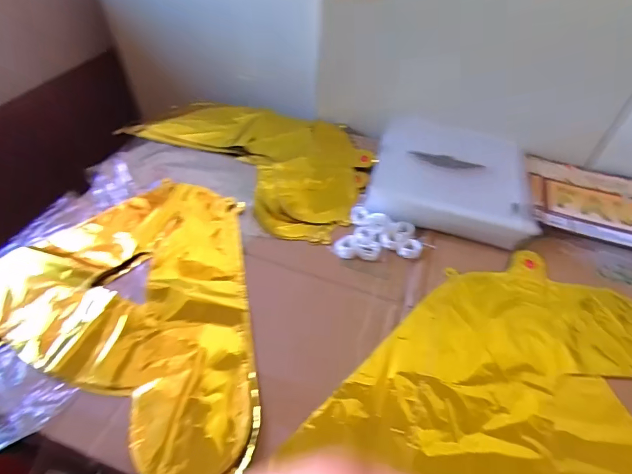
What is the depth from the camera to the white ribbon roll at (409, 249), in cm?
50.0
